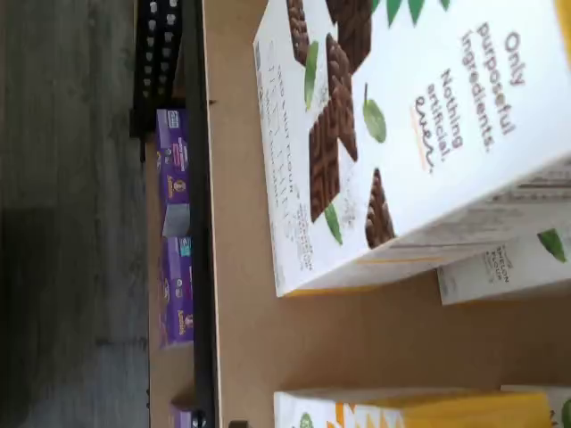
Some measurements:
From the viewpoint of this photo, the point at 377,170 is 6 in away.
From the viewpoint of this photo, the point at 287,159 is 9 in away.
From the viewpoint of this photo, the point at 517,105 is 4 in away.
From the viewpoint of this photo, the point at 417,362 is 11 in away.
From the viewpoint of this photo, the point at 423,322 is 11 in away.
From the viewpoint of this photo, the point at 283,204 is 10 in away.
